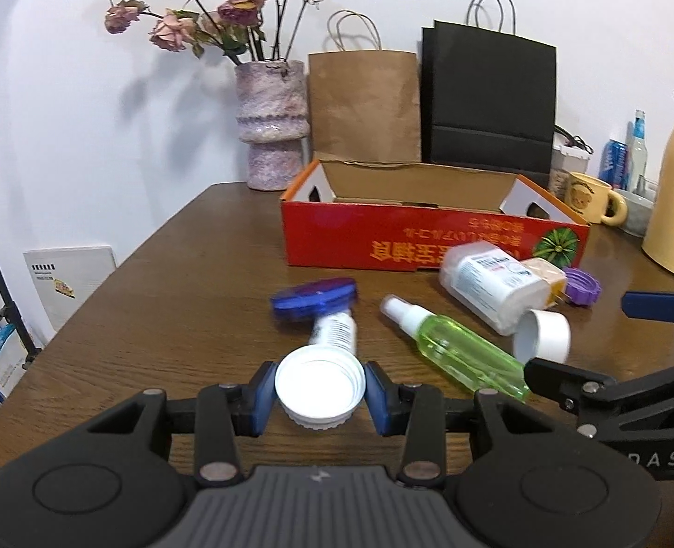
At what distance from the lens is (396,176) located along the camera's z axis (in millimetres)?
519

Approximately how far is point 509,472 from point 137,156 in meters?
0.866

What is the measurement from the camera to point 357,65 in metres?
0.556

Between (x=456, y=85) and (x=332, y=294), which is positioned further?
(x=456, y=85)

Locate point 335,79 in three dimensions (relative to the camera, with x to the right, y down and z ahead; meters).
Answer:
(0.000, -0.361, 0.575)

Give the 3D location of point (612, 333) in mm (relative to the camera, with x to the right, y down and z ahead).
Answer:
(264, 53, 251)

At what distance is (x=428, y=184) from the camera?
1.701 feet

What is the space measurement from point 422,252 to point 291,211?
132 mm

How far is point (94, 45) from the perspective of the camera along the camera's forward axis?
539 mm

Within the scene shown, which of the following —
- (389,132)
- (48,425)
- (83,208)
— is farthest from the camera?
(83,208)

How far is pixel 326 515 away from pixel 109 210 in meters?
0.936

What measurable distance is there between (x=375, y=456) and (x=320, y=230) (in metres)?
0.218

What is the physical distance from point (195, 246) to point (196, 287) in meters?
0.105

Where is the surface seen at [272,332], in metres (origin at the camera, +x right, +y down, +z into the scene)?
(-0.049, 0.045, 0.263)

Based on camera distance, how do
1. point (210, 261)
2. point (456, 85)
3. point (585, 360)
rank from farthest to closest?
point (456, 85) > point (210, 261) > point (585, 360)

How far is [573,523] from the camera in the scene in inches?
1.43

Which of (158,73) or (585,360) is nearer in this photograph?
(585,360)

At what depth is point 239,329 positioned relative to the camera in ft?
0.874

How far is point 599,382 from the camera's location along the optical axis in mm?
104

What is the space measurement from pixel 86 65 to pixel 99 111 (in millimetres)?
138

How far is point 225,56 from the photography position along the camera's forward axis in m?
0.591

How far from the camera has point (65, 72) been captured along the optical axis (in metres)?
0.558

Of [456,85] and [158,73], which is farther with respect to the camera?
[158,73]
